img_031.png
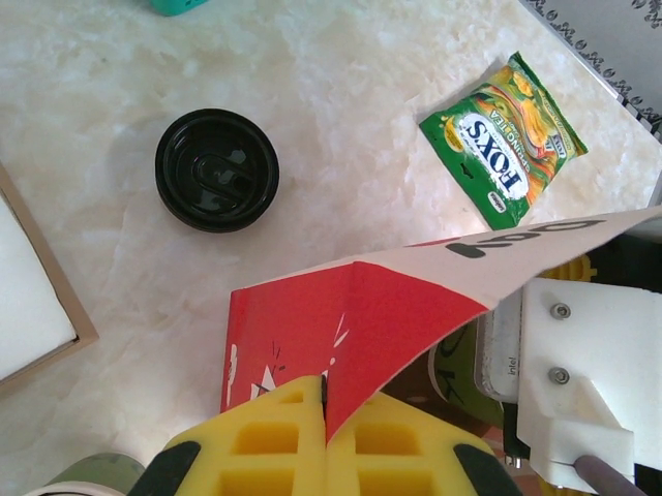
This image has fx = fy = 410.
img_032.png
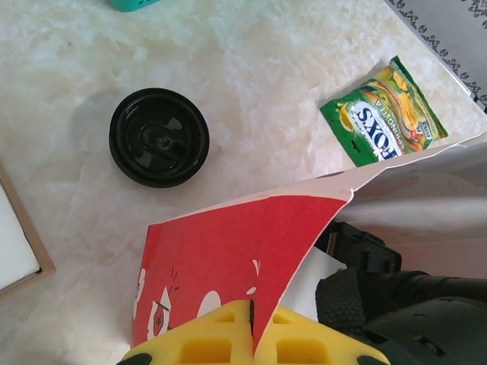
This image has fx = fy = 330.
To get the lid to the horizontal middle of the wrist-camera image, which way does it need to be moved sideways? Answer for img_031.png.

Right

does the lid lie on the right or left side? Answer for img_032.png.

Left

